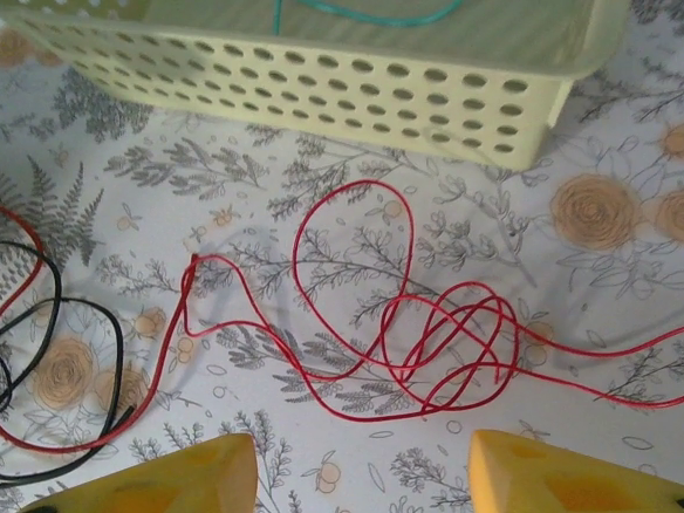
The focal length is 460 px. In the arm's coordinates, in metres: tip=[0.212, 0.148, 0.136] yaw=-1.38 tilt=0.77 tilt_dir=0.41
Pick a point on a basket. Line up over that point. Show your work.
Basket: pixel (466, 87)
Going straight down, the gripper lands at: (417, 438)
Gap right in the picture: about 0.033 m
Gap up in the picture: about 0.126 m
Picture right, in the arm's axes = (cos(yaw), sin(yaw)) = (cos(-1.38), sin(-1.38)) = (0.190, -0.982)
Picture up, in the arm's axes = (-sin(yaw), cos(yaw)) = (0.982, 0.190)
Move = gap right * picture right + gap up * picture up = 0.033 * (0.190, -0.982) + 0.126 * (0.982, 0.190) = (0.130, -0.008) m
Goal = tip + move = (0.212, 0.148) + (0.130, -0.008) = (0.342, 0.140) m
Distance to move = sqrt(0.130^2 + (-0.008)^2) = 0.130 m
Already lined up (within 0.02 m)? 0.130 >= 0.02, so no
